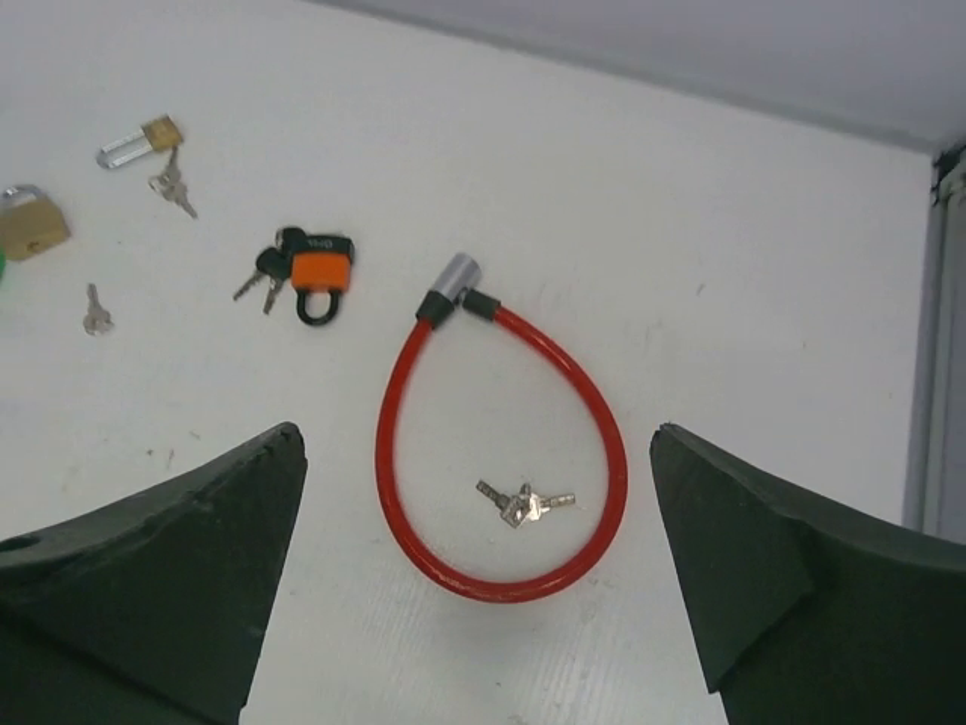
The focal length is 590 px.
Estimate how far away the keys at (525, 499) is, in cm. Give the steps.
Real span: about 2.7 cm
Opposite edges: (524, 524), (526, 483)
Span in the image = sqrt((526 - 524)^2 + (524 - 483)^2) = 41 px
Depth = focal length * real span / span in the image = 590 * 2.7 / 41 = 38.9 cm
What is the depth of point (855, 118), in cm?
53.6
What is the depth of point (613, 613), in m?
0.368
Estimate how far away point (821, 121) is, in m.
0.537
